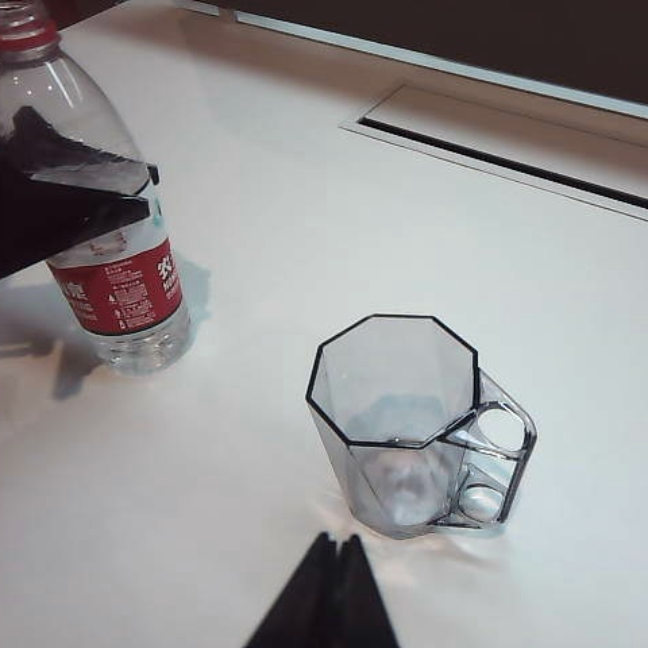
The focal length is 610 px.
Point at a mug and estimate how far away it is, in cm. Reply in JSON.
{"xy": [405, 408], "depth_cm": 34.4}
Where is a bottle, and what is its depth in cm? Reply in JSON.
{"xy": [60, 128], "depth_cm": 30.8}
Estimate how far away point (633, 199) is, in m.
0.54
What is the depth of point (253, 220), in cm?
53.2
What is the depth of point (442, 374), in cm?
31.9
